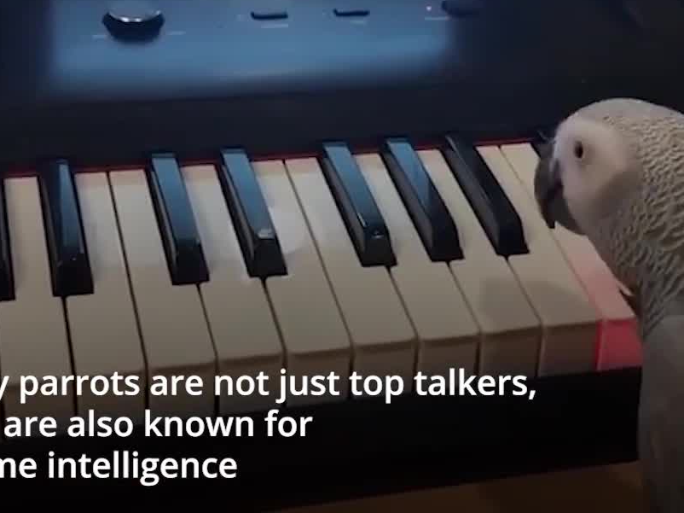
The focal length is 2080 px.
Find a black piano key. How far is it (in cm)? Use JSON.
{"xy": [64, 231], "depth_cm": 76.8}
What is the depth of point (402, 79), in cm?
83.2
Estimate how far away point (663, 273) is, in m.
0.747
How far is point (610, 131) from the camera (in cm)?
76.3
